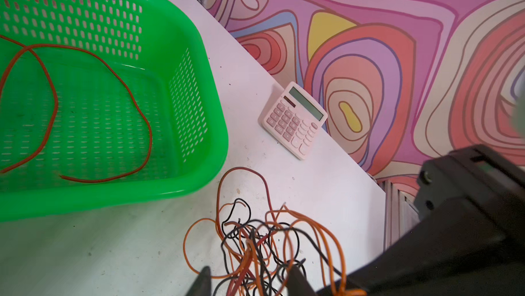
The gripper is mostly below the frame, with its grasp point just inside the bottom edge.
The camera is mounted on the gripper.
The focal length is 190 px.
(1) Is the green basket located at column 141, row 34 less than 14 centimetres away from the gripper tips or not? Answer in JSON.
Solution: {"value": false}
(2) Which way should I jog the tool to line it up with the calculator, left or right? Answer in JSON.
Solution: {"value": "right"}
